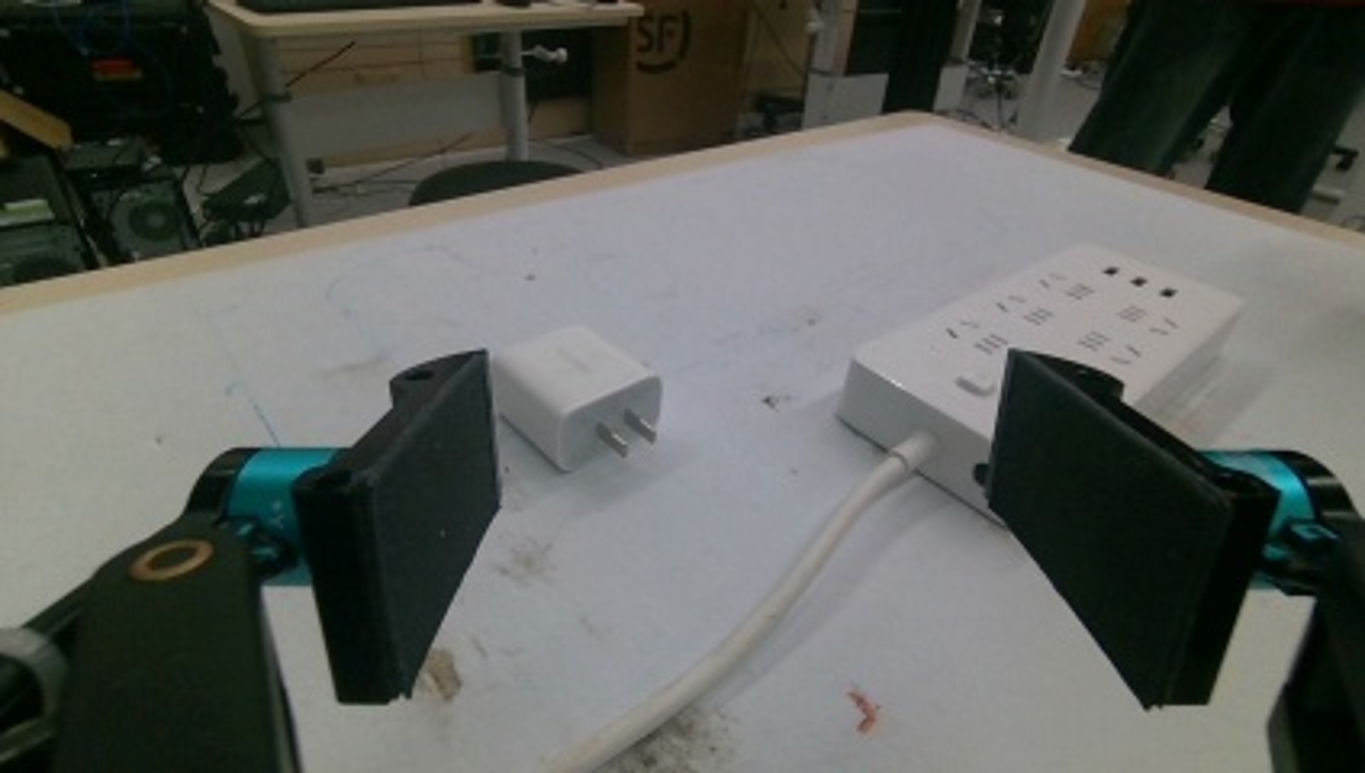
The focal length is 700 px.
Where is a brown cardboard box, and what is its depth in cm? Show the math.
Position in the image: (671, 56)
Edge pixels: (597, 77), (742, 77)
Apparent size = 742 − 597 = 145 px
Actual size ≈ 58.3 cm
Depth = focal length × actual size ÷ apparent size = 700 × 58.3 ÷ 145 = 281.4 cm
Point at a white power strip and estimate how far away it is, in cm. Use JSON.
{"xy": [1096, 310], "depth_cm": 32.4}
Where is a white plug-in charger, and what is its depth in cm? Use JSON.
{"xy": [574, 391], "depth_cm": 24.9}
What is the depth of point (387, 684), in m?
0.069
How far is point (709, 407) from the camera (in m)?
0.292
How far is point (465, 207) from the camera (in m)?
0.453
